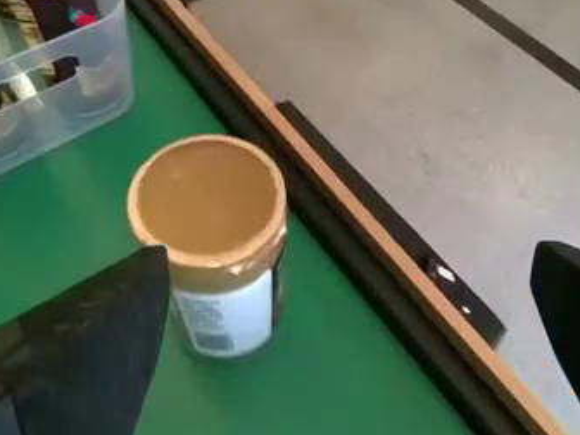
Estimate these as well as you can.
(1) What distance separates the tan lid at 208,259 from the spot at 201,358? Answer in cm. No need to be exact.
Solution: Close to 11 centimeters.
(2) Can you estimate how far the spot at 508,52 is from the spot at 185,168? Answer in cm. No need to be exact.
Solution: Looks like 163 centimeters.
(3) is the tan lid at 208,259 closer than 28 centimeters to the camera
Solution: Yes
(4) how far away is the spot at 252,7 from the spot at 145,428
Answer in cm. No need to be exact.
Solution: Close to 161 centimeters.
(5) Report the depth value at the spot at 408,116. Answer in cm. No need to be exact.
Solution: 148 centimeters, roughly.
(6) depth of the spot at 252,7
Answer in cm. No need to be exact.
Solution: The camera is 169 centimeters from the spot at 252,7.
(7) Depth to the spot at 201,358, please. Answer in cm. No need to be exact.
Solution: The spot at 201,358 sits about 29 centimeters away.
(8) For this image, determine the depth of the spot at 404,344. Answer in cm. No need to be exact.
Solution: Somewhere near 29 centimeters.
